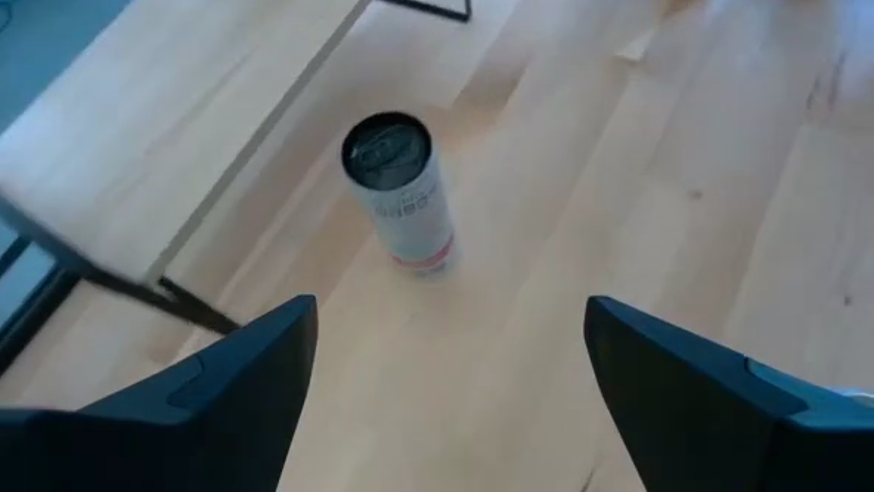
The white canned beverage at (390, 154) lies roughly 17.9 centimetres from the fingertips.
